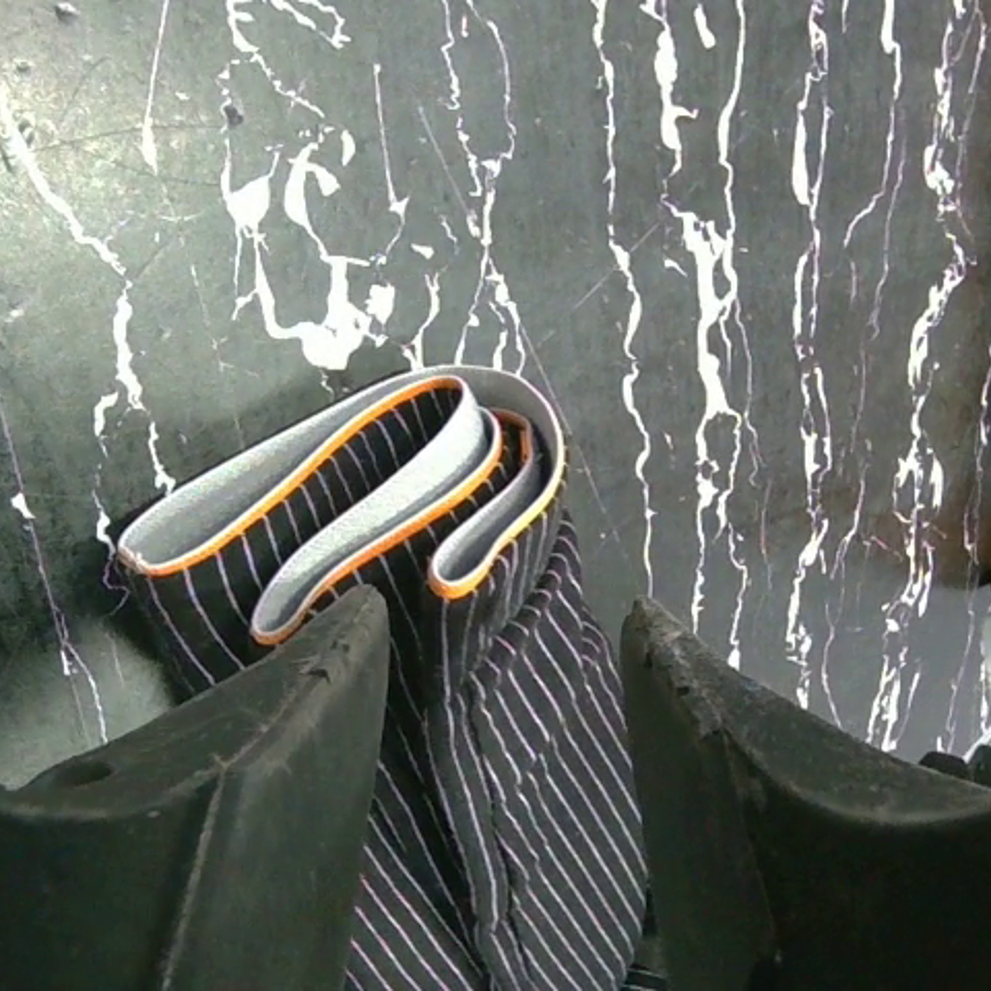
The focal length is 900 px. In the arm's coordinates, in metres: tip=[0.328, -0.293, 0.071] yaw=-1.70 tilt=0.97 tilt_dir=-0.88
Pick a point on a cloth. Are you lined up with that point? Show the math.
Cloth: pixel (393, 496)
Where the gripper would land, going straight down: (452, 593)
Offset right in the image ≈ -0.001 m
Offset up in the image ≈ 0.015 m
Image right, in the arm's axes = (cos(yaw), sin(yaw)) = (cos(-1.70), sin(-1.70)) = (-0.129, -0.992)
Image up, in the arm's axes = (-sin(yaw), cos(yaw)) = (0.992, -0.129)
Move = offset right * image right + offset up * image up = -0.001 * (-0.129, -0.992) + 0.015 * (0.992, -0.129) = (0.015, -0.001) m
Goal = tip + move = (0.328, -0.293) + (0.015, -0.001) = (0.343, -0.294) m
Distance to move = sqrt(0.015^2 + (-0.001)^2) = 0.015 m
Lined up (within 0.02 m)? 0.015 < 0.02, so yes
